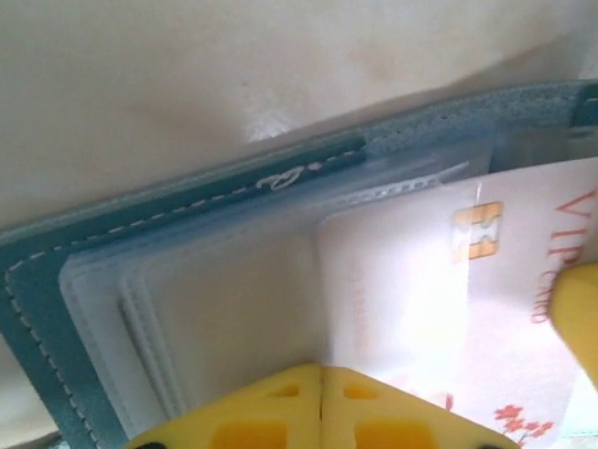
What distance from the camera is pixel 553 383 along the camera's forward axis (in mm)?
113

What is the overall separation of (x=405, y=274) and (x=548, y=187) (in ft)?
0.094

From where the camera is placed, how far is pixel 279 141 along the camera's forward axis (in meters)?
0.076

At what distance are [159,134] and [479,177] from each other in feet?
0.170

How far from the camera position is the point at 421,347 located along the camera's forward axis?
0.099m

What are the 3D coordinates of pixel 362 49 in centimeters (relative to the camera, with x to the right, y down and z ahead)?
(0.9, -2.6, 7.4)

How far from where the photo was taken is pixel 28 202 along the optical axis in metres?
0.066

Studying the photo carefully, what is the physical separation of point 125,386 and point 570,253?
8.2cm

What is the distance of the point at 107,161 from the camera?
0.067 m

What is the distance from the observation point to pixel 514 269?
0.303ft

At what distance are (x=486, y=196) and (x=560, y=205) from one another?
0.014 metres

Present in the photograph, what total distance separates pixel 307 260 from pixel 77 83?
0.043 meters

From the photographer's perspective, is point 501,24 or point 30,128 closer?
point 30,128

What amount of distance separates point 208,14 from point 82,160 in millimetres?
25

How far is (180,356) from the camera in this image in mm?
83

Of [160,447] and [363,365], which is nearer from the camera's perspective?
[160,447]

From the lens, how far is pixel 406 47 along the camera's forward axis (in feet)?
0.252

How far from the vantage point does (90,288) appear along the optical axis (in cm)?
7.2

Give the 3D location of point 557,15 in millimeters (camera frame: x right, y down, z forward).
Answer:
(46, -37, 86)

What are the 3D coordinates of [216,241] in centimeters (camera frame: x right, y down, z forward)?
(-1.2, 0.2, 7.6)
